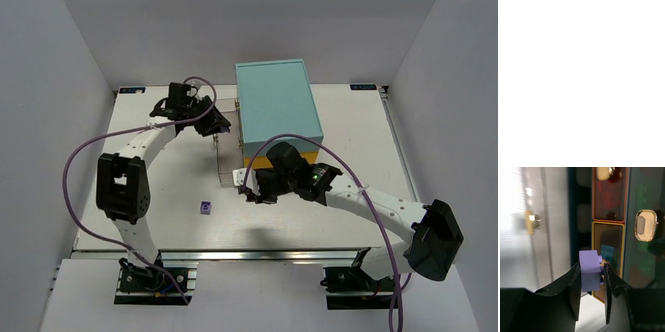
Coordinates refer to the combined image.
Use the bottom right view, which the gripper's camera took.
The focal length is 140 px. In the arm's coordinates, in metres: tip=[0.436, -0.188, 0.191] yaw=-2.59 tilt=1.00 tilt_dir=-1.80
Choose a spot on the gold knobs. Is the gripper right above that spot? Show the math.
Gold knobs: at (646, 225)
Where the gripper would land: (530, 244)
Gap right in the image ≈ 0.067 m
Gap up in the image ≈ 0.042 m
Image right, in the arm's axes = (cos(yaw), sin(yaw)) = (cos(-2.59), sin(-2.59)) = (-0.852, -0.524)
Image up, in the arm's axes = (-sin(yaw), cos(yaw)) = (0.524, -0.852)
Move = gap right · image right + gap up · image up = 0.067 · (-0.852, -0.524) + 0.042 · (0.524, -0.852) = (-0.035, -0.071) m
Target = tip + move = (0.436, -0.188) + (-0.035, -0.071) = (0.401, -0.259) m
Length of the move = √((-0.035)² + (-0.071)²) = 0.079 m
Lined up (within 0.02 m)? 0.079 ≥ 0.02, so no
